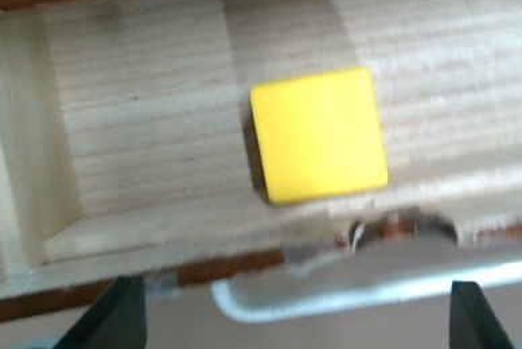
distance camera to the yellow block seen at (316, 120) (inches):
8.3
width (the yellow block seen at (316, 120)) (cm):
4.9
